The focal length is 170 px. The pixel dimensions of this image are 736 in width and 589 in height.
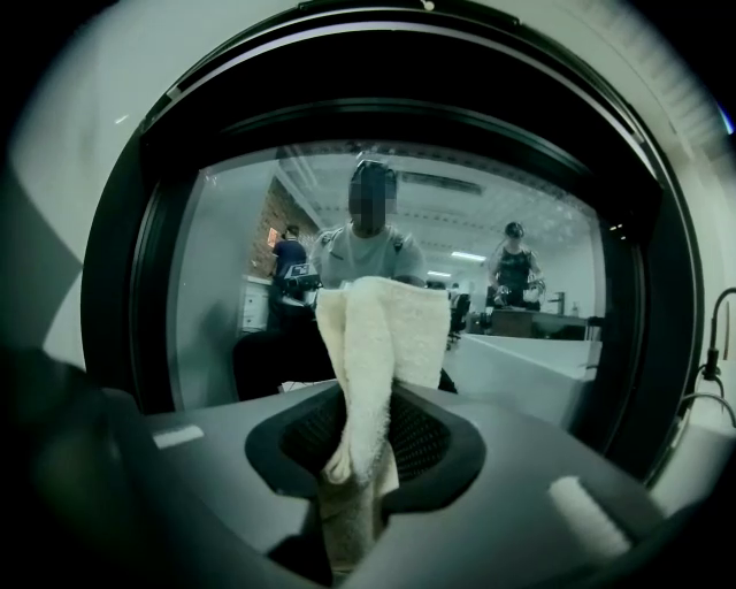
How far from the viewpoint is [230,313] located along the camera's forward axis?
1.567 feet

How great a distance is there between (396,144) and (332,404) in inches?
12.27

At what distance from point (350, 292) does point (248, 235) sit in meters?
0.612

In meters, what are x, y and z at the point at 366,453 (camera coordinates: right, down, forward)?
(-0.002, 0.089, 0.077)

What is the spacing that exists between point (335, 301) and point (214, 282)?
0.514 m

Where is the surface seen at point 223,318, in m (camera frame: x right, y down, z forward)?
(-0.455, 0.071, 0.448)

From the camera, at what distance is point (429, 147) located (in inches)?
7.95

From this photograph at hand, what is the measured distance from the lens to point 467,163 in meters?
0.214

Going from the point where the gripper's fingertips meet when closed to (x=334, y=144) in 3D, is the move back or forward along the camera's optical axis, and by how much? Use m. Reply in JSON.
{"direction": "forward", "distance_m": 0.110}

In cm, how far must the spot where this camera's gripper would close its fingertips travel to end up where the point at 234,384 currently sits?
67.6

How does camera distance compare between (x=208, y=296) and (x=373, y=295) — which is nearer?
(x=373, y=295)

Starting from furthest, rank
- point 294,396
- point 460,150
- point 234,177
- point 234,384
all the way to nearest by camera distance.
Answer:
point 234,384 → point 234,177 → point 460,150 → point 294,396

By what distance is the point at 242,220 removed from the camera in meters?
0.462

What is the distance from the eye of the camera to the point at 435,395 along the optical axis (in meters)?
0.076

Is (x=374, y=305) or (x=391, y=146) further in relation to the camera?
(x=391, y=146)

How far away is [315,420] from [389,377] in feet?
0.143

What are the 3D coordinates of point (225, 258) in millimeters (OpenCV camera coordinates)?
(-429, -111, 428)

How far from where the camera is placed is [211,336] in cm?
39.7

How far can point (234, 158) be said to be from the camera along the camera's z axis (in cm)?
22.9

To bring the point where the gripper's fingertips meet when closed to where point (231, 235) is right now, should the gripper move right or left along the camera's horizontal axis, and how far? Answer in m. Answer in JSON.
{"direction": "left", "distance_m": 0.412}

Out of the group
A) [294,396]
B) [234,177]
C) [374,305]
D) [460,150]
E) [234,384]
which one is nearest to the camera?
[294,396]

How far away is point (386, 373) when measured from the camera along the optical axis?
8.9 cm

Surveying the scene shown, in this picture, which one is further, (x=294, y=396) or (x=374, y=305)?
(x=374, y=305)

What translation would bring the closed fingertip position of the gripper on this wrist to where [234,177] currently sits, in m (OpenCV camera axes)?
(-0.387, -0.395, 0.265)

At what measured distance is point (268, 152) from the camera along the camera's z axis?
0.228 meters

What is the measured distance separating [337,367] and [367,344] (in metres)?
0.024

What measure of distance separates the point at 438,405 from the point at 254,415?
0.242ft
